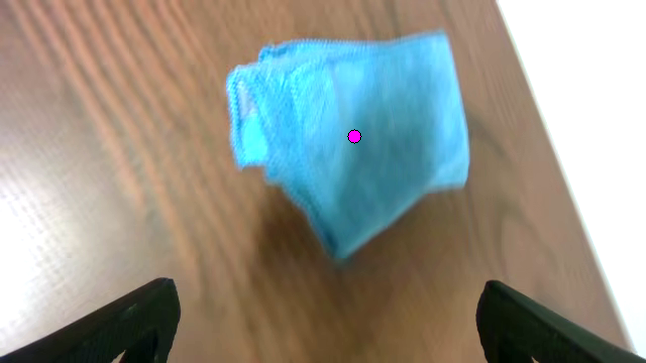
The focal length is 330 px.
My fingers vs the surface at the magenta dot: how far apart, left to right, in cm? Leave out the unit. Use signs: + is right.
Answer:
1.7
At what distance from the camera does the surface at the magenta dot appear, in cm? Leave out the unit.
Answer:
19.1
